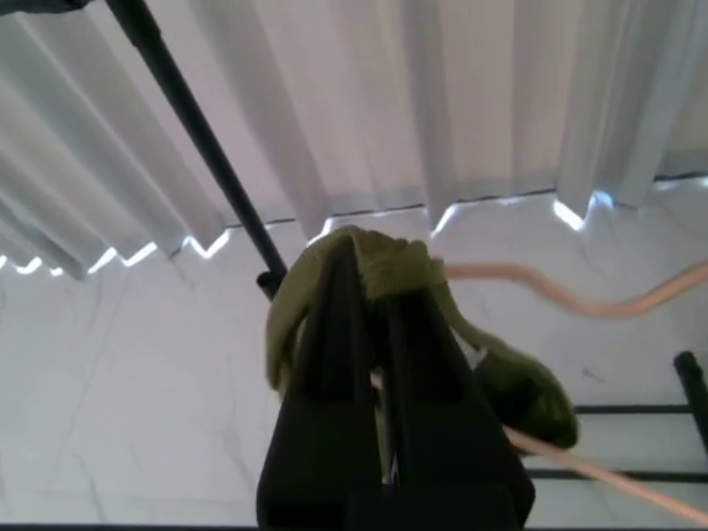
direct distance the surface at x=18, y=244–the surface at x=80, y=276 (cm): 24
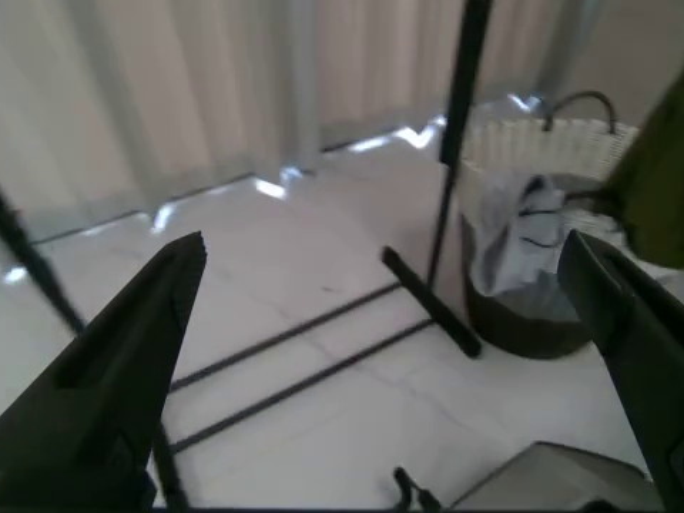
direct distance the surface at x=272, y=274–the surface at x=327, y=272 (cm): 15
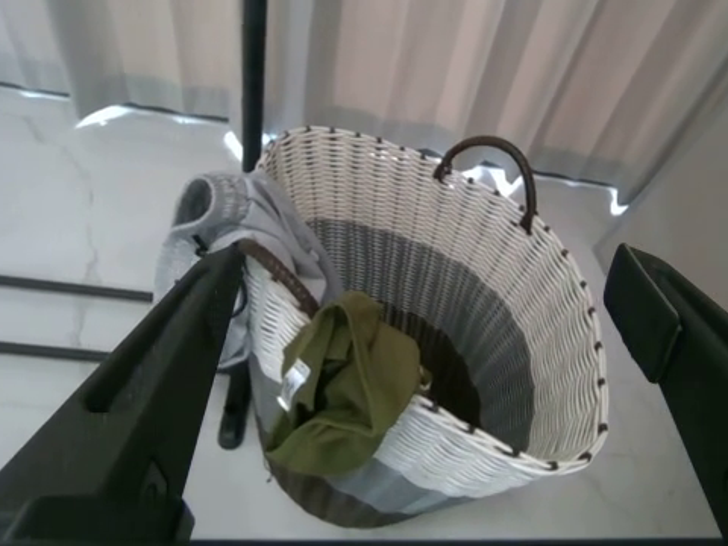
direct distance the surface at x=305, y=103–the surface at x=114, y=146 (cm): 51
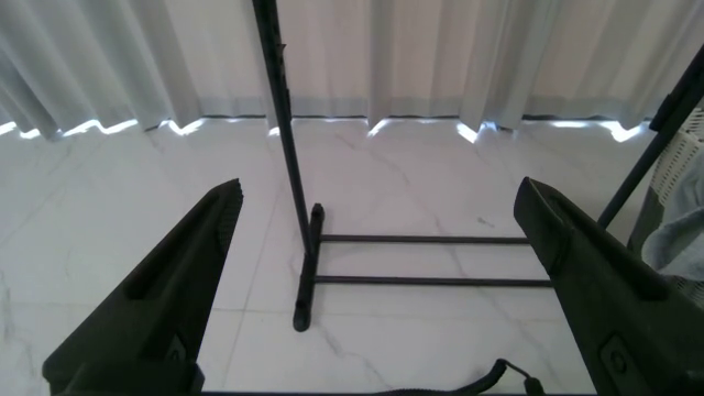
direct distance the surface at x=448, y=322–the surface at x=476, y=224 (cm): 35
